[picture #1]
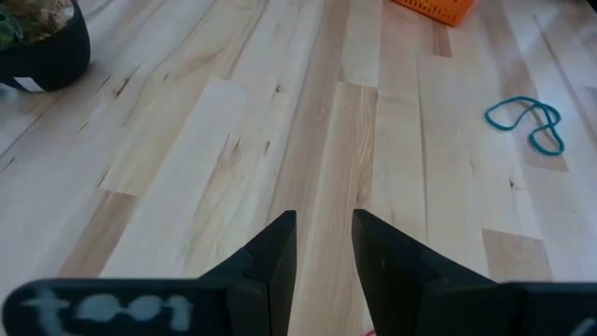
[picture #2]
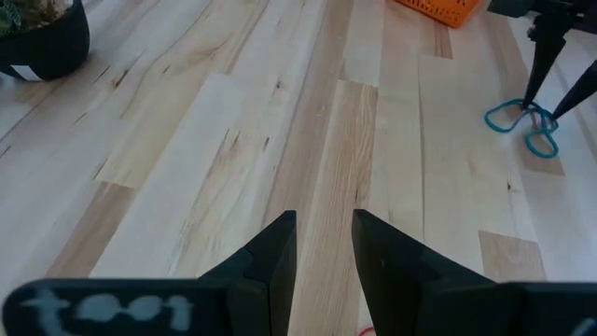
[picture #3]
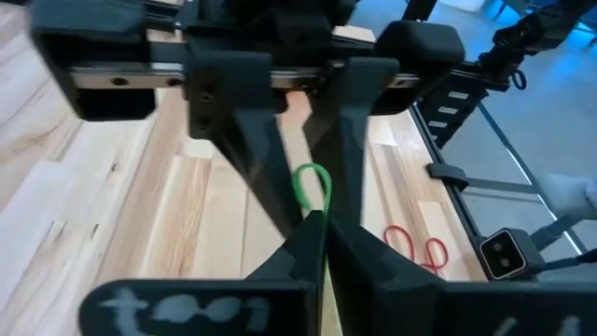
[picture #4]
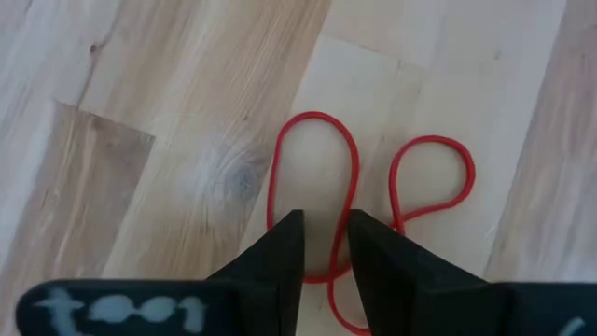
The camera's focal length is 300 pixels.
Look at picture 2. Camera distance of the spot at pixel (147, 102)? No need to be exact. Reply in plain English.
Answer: The photo places the spot at pixel (147, 102) at a depth of 11 inches.
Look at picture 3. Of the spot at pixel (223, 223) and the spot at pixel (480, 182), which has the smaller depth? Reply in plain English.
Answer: Of the spot at pixel (223, 223) and the spot at pixel (480, 182), nearest the camera position is the spot at pixel (223, 223).
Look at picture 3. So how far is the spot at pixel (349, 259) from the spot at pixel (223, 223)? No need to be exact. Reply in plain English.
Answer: As the crow flies, the spot at pixel (349, 259) to the spot at pixel (223, 223) is 10 inches.
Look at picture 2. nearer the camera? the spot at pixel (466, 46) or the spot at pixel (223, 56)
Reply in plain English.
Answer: Depth-wise, of the spot at pixel (466, 46) and the spot at pixel (223, 56), the nearer is the spot at pixel (223, 56).
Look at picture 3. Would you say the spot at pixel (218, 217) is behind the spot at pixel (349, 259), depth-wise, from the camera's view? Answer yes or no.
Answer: yes
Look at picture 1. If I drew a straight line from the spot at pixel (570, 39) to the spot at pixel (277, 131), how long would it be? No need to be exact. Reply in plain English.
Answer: The straight-line distance between the spot at pixel (570, 39) and the spot at pixel (277, 131) is 17 inches.
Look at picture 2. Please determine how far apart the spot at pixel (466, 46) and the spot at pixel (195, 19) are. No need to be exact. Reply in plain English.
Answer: Measured point to point, the spot at pixel (466, 46) and the spot at pixel (195, 19) are 14 inches apart.
